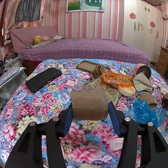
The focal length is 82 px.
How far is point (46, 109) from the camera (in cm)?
18.1
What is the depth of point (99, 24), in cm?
220.6
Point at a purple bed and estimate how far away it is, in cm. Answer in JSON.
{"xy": [84, 48], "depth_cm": 91.2}
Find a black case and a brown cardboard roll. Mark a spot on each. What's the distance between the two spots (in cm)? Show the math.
Black case: at (44, 79), depth ≈ 26.4 cm
Brown cardboard roll: at (90, 100), depth ≈ 11.2 cm
Difference across the image ≈ 17.6 cm
Depth difference = 26.4 - 11.2 = 15.2 cm
Total distance = √(difference across the image² + depth difference²) = √(17.6² + 15.2²) = 23.3 cm
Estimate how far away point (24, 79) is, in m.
0.529
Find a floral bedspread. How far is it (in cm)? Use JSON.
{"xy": [25, 112], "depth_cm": 15.7}
